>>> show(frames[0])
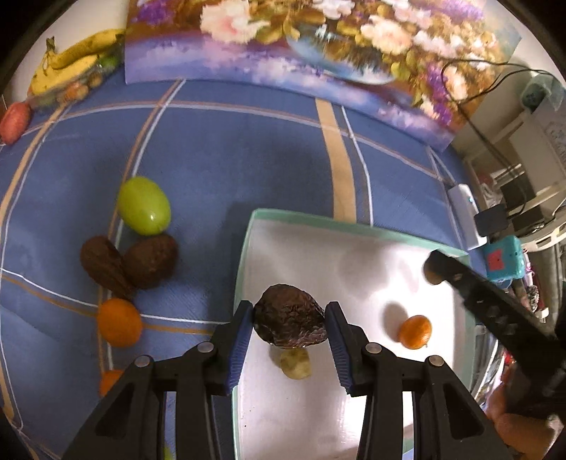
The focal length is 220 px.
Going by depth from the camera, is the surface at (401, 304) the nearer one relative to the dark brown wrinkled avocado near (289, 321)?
no
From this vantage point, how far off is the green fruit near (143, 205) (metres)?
The depth is 0.124 m.
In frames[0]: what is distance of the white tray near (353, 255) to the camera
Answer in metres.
The depth is 0.193 m.
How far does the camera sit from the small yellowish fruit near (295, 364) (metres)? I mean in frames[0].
It's roughly 0.131 m from the lens.
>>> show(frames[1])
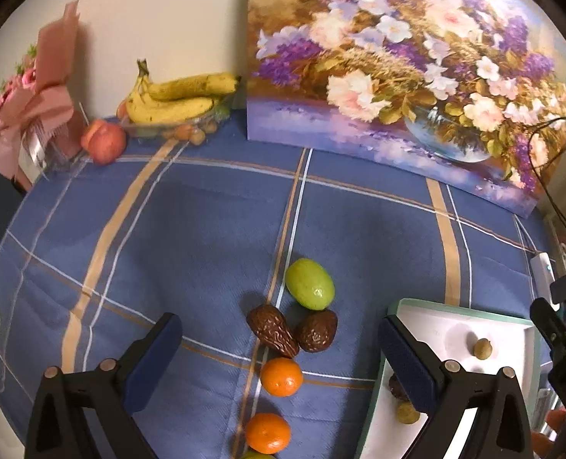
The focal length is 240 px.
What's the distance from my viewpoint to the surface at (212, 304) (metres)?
About 0.211 m from the camera.
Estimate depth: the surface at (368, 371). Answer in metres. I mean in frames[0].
I'd estimate 0.064 m.
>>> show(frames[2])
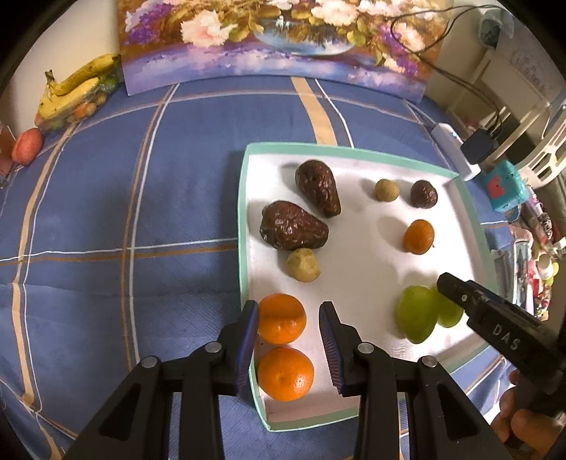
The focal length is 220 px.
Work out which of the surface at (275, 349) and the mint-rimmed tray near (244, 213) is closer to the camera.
The surface at (275, 349), by the look of it.
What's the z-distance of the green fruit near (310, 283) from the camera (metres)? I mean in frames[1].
The camera is 0.196 m from the green fruit near (310, 283).
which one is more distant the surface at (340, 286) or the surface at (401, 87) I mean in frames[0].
The surface at (401, 87) is deeper.
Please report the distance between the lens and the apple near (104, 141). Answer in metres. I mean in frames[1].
Looks like 0.292 m.
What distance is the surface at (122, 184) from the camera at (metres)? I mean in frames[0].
It's about 0.147 m away.
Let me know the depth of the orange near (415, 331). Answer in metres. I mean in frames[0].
Around 0.159 m.
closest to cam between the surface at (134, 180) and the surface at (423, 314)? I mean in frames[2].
The surface at (423, 314) is closer.
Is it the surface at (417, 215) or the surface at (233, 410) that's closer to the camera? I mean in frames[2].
That would be the surface at (233, 410).
